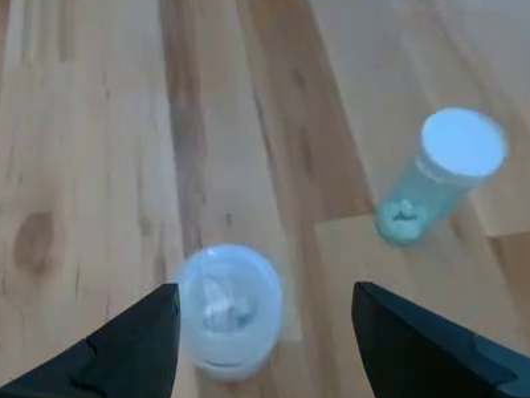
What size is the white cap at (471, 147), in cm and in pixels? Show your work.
Real span ≈ 2.6 cm
Endpoints: (425, 124), (502, 163)
Span in the image = √((502 − 425)² + (163 − 124)²) = 86 px
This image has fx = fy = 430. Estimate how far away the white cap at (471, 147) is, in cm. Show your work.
Depth = focal length × real span ÷ span in the image = 430 × 2.6 ÷ 86 = 13.0 cm
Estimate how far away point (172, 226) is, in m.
0.19
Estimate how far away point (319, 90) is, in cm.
22.1
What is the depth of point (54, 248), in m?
0.18
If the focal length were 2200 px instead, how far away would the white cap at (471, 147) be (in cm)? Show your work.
Depth = focal length × real span ÷ span in the image = 2200 × 2.6 ÷ 86 = 66.5 cm
